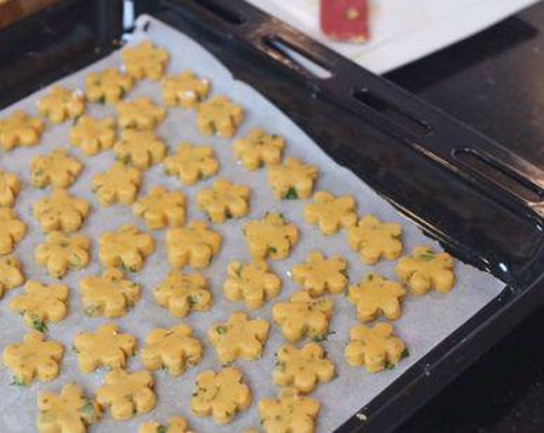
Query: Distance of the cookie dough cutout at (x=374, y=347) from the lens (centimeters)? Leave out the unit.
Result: 101.7
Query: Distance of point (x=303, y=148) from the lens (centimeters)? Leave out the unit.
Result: 116.2
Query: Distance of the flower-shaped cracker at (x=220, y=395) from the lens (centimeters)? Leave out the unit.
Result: 99.8
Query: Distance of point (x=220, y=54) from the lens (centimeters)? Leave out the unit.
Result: 122.2
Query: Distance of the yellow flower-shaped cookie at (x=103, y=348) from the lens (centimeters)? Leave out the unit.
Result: 102.8
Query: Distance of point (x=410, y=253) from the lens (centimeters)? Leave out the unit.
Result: 108.9
